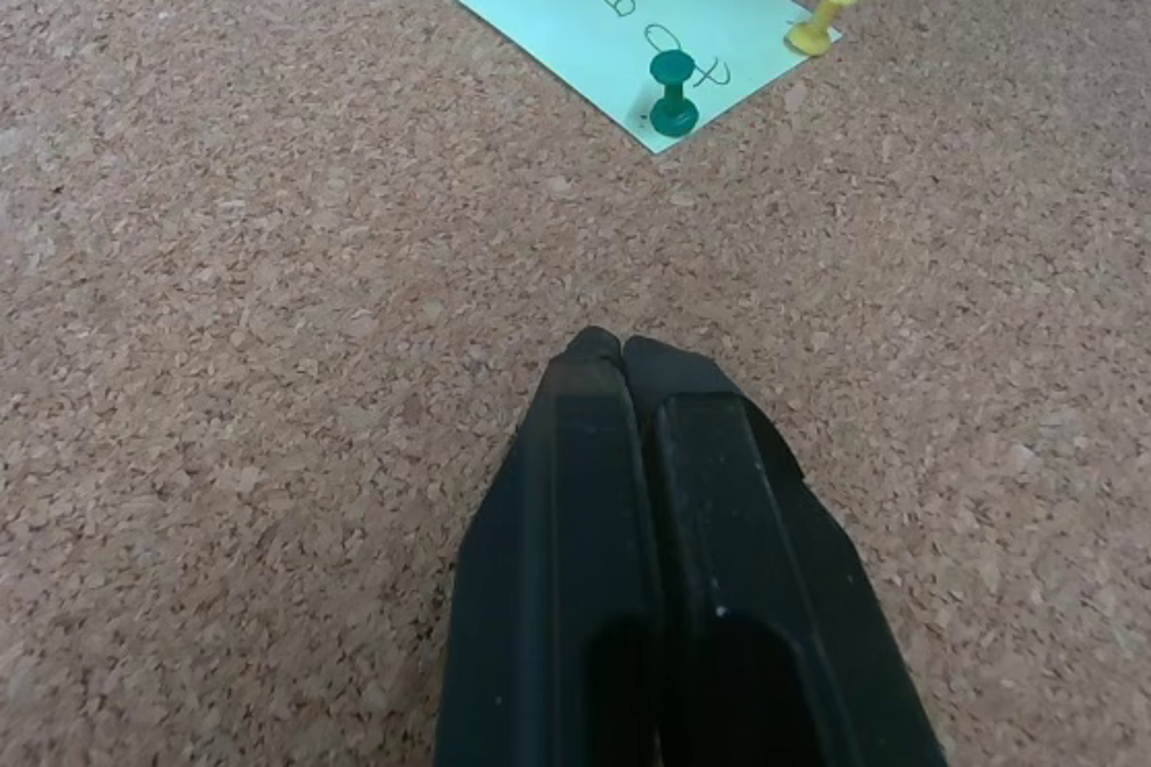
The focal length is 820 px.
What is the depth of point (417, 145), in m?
0.129
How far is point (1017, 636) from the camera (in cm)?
8.9
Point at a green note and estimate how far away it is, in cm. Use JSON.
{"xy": [595, 23], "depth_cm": 14.8}
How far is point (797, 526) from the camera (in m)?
0.066
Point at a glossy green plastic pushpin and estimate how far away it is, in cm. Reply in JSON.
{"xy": [671, 67], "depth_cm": 12.3}
